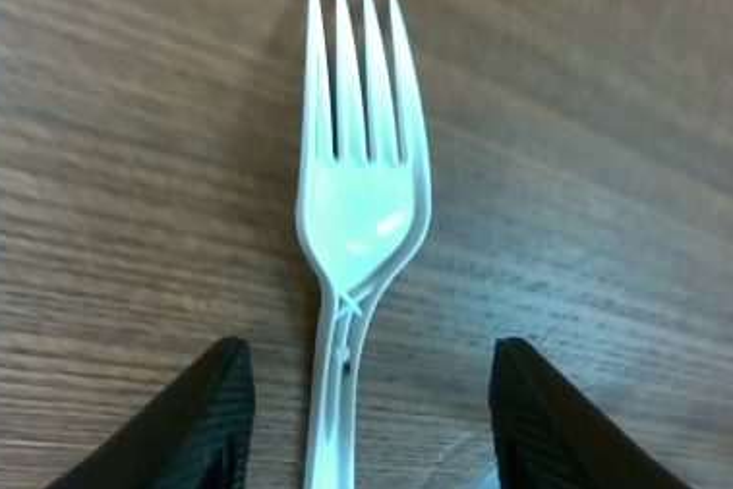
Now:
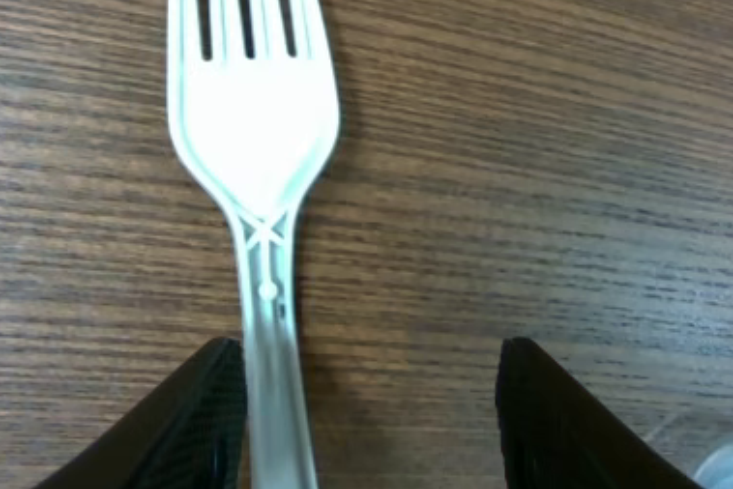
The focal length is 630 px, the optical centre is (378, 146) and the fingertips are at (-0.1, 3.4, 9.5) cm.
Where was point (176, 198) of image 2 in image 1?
[273, 265]
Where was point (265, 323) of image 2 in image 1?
[335, 380]
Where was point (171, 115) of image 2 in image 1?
[299, 199]
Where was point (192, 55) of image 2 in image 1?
[324, 151]
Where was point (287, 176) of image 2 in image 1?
[379, 260]
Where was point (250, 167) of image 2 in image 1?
[350, 249]
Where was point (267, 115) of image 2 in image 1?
[370, 208]
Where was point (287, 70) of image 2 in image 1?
[397, 175]
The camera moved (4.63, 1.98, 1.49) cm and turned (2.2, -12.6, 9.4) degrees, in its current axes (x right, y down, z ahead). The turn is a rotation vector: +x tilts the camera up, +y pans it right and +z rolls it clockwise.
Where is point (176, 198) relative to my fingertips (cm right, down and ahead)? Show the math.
Match in image 1: (273, 265)
Lens distortion: small
Without the rotation = (273, 265) rotated by (-2.2, 12.6, -9.4) degrees = (434, 293)
Shift in x = 434 - 176 = 258 px
Pixels from centre = 434 - 378 = 56 px
Depth = (focal length × move right - pixels from centre × move ahead) / shift = (630 × 4.63 - 56 × 1.49) / 258 = (2916.9 - 83.44) / 258 = 2833.46 / 258 = 11.0 cm
Right of the camera = (x - centre x) × depth / focal length = (176 - 378) × 11.0 / 630 = -3.5 cm
Down from the camera = (y - centre y) × depth / focal length = (198 - 146) × 11.0 / 630 = 0.9 cm
From the fingertips = (right, down, depth) - fingertips = (-3.5, 0.9, 11.0) - (-0.1, 3.4, 9.5) = (-3.4, -2.5, 1.5) cm
Between the fingers? no
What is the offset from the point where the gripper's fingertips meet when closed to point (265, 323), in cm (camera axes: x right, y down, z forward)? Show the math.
Match in image 1: (335, 380)
Lens distortion: small
Without the rotation = (335, 380) rotated by (-2.2, 12.6, -9.4) degrees = (517, 404)
Shift in x = 517 - 265 = 252 px
Pixels from centre = 517 - 378 = 139 px
Depth = (focal length × move right - pixels from centre × move ahead) / shift = (630 × 4.63 - 139 × 1.49) / 252 = (2916.9 - 207.11) / 252 = 2709.79 / 252 = 10.8 cm
Right of the camera = (x - centre x) × depth / focal length = (265 - 378) × 10.8 / 630 = -1.9 cm
Down from the camera = (y - centre y) × depth / focal length = (323 - 146) × 10.8 / 630 = 3.0 cm
From the fingertips = (right, down, depth) - fingertips = (-1.9, 3.0, 10.8) - (-0.1, 3.4, 9.5) = (-1.8, -0.4, 1.3) cm
Between the fingers? maybe
